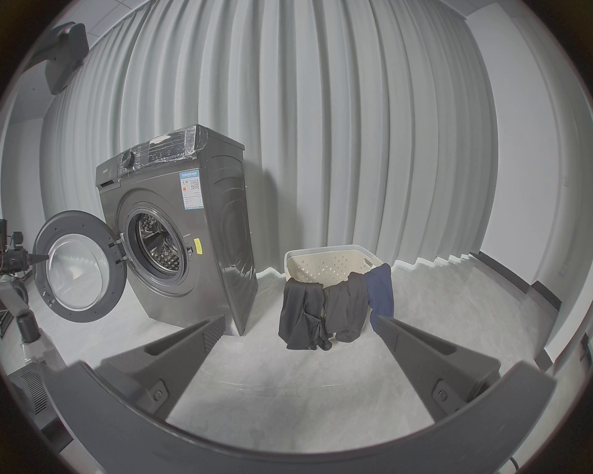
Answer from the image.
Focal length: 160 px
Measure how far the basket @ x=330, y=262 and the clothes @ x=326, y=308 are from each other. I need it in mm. 296 millimeters
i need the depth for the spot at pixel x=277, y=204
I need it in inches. 36.8 inches
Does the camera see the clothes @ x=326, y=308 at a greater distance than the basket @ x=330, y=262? no
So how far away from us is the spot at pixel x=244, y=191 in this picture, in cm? 75.9 centimeters
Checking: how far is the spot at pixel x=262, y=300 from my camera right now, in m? 0.908 meters
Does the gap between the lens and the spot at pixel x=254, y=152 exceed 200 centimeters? no
